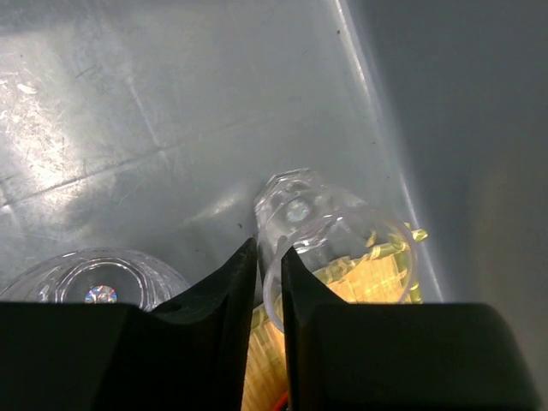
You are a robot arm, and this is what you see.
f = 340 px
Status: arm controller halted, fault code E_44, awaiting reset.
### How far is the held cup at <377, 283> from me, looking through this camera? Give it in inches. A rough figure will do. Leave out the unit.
9

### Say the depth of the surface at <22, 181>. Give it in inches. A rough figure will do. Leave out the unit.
6

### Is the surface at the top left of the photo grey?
Yes, the surface there is grey.

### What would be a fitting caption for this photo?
Gripper reaching into a grey bin

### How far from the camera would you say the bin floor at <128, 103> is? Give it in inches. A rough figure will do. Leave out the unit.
7

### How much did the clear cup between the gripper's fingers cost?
The photo can't show what the cup cost, so I can't tell.

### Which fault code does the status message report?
E_44

